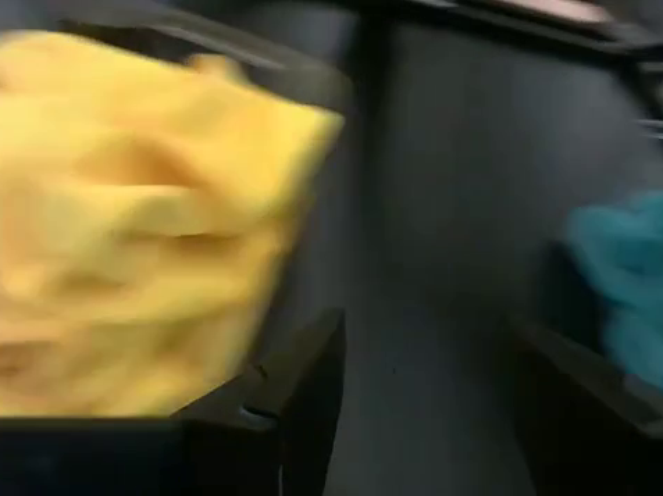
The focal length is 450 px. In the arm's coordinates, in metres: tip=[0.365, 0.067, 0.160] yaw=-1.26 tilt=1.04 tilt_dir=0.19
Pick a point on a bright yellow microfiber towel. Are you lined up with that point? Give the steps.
Bright yellow microfiber towel: at (125, 163)
Spot straight below the gripper: (342, 472)
Error right in the picture ≈ -0.099 m
Error up in the picture ≈ 0.071 m
Picture right, in the arm's axes = (cos(yaw), sin(yaw)) = (cos(-1.26), sin(-1.26)) = (0.306, -0.952)
Picture up, in the arm's axes = (-sin(yaw), cos(yaw)) = (0.952, 0.306)
Move = error right × picture right + error up × picture up = -0.099 × (0.306, -0.952) + 0.071 × (0.952, 0.306) = (0.037, 0.116) m
Target = tip + move = (0.365, 0.067) + (0.037, 0.116) = (0.402, 0.183) m
Distance to move = √(0.037² + 0.116²) = 0.122 m
Lined up (within 0.02 m)? 0.122 ≥ 0.02, so no
